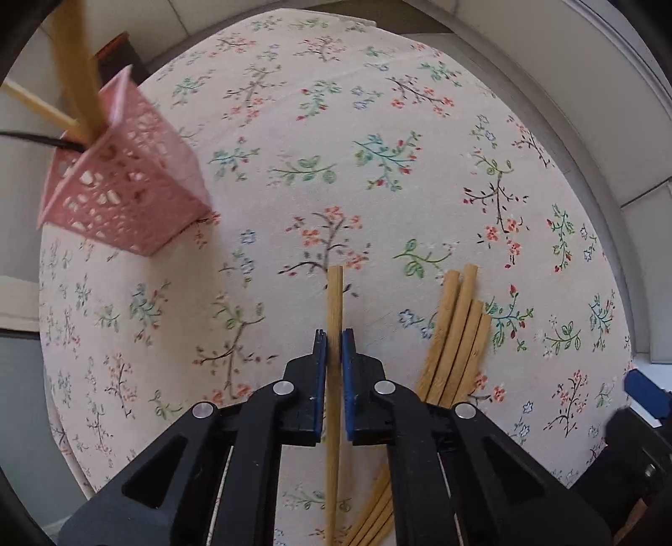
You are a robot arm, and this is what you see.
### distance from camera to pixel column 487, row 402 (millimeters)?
126 mm

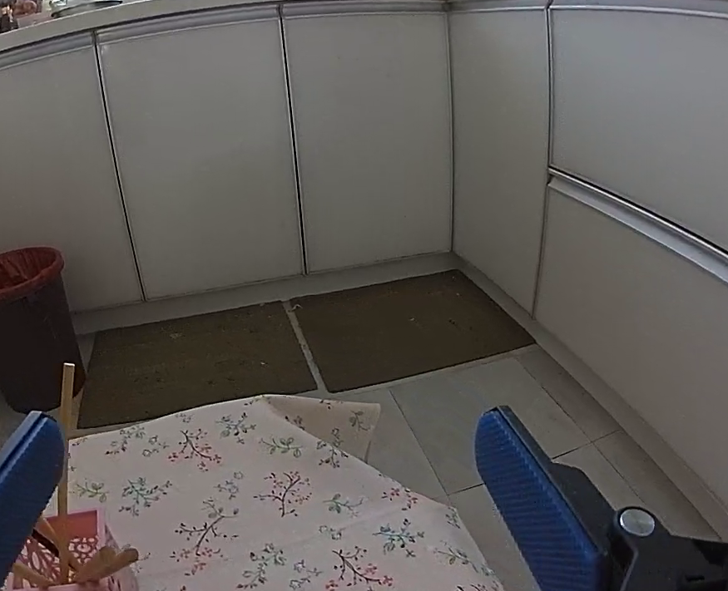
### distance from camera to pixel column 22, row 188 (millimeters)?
941 mm

